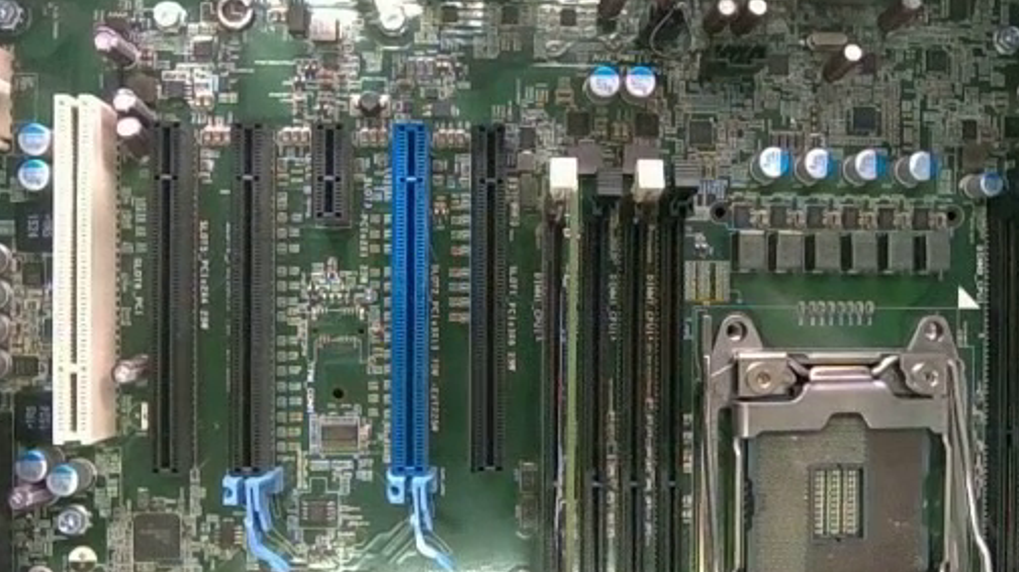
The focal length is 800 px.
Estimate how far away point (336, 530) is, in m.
0.213
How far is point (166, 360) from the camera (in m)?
0.204
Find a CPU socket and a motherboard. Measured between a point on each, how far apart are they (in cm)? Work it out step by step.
CPU socket: at (838, 490), depth ~ 21.8 cm
Motherboard: at (459, 300), depth ~ 21.5 cm
Offset across the image ~ 11.6 cm
Depth offset = 21.8 - 21.5 = 0.3 cm
Distance = sqrt(offset across the image**2 + depth offset**2) = sqrt(11.6**2 + 0.3**2) = 11.6 cm
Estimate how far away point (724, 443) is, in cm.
21.7
